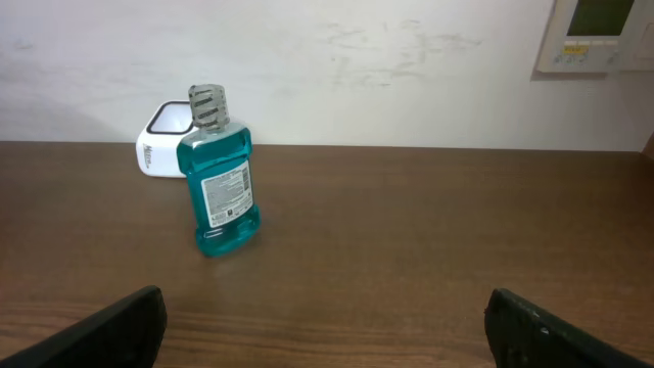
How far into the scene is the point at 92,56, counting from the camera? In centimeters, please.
approx. 56.9 centimeters
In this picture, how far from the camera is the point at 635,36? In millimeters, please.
approx. 516 millimeters
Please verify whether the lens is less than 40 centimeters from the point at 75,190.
no
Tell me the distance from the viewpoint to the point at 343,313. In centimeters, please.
approx. 29.7 centimeters
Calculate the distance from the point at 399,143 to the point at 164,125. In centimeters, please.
approx. 40.9 centimeters
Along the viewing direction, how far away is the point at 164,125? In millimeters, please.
approx. 520 millimeters
